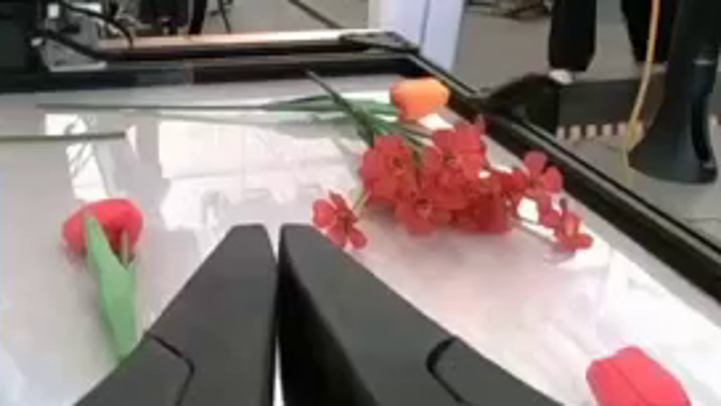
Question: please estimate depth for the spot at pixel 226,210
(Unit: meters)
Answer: 0.54

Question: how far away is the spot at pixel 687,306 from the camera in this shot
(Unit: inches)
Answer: 19

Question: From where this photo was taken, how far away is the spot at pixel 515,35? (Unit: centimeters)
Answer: 451

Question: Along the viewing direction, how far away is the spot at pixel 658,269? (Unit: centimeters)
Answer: 52

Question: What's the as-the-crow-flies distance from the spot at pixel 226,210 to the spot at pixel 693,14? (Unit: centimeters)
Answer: 275

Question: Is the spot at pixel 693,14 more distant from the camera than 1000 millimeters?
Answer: Yes

